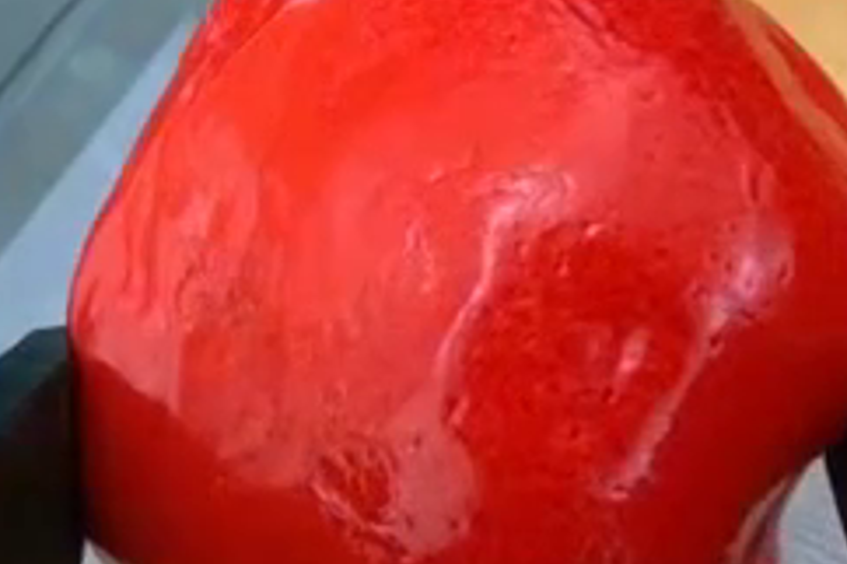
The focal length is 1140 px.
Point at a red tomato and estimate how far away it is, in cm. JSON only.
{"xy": [488, 320], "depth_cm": 8.2}
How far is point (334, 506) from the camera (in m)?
0.083
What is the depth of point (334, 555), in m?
0.083
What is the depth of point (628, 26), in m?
0.087
